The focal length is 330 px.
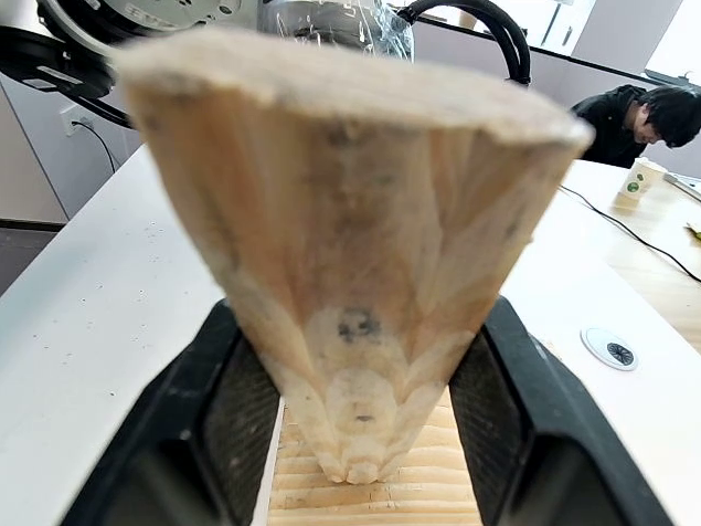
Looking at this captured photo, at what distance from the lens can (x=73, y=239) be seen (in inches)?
13.06

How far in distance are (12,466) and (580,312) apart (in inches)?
19.03

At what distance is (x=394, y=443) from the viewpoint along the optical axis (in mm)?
89

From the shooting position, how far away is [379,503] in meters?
0.10

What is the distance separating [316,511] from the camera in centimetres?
10.1

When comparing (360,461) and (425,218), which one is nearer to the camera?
(425,218)

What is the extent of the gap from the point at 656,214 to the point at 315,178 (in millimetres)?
877

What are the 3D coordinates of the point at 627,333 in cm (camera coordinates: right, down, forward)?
(29.7, 7.6, 35.0)

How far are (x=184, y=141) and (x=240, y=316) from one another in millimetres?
30

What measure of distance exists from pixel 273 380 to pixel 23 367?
10.22 inches

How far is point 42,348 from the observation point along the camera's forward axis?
240 mm

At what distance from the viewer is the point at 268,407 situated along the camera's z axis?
0.07 metres

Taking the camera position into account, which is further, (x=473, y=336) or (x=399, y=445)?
(x=399, y=445)

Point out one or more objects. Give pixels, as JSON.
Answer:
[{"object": "leg", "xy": [358, 285]}]

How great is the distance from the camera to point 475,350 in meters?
0.06

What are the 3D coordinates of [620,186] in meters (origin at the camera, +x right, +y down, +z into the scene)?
(0.615, -0.174, 0.752)

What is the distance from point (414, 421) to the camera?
0.08 meters

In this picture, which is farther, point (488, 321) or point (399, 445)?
point (399, 445)
